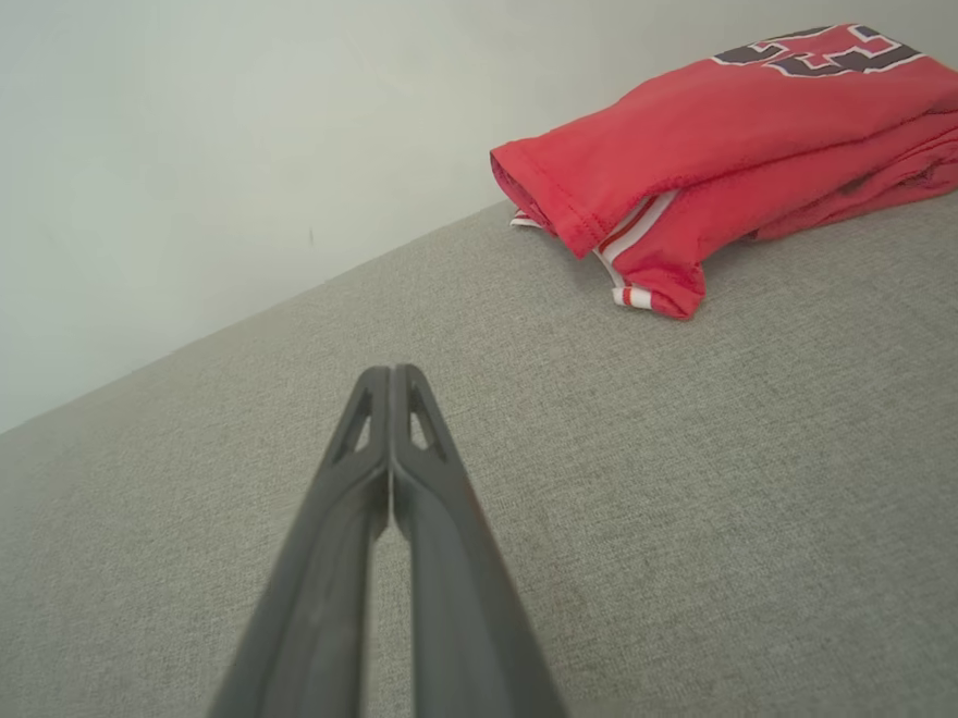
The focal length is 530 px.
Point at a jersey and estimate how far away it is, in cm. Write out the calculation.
Location: (736, 152)
Edges: (565, 245), (956, 70)
Apparent span = √((956 − 565)² + (245 − 70)²) = 428 px
True span ≈ 20.1 cm
Distance = focal length × true span ÷ apparent span = 530 × 20.1 ÷ 428 = 24.9 cm
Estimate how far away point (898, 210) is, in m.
0.238
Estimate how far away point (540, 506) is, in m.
0.198
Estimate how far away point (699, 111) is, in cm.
26.5
